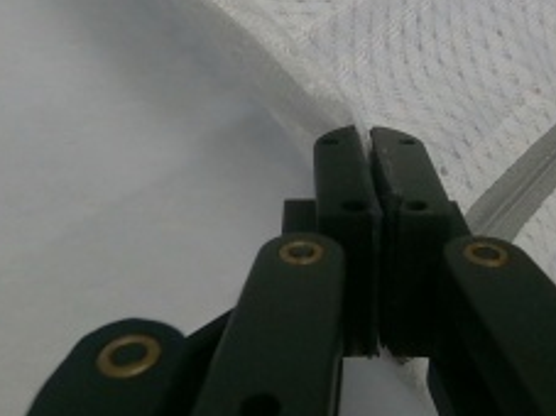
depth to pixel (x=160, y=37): 12.8cm.
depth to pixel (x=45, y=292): 11.5cm.
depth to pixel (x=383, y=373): 11.5cm.
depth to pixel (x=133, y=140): 12.9cm.
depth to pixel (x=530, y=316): 6.1cm.
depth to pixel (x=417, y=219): 8.0cm.
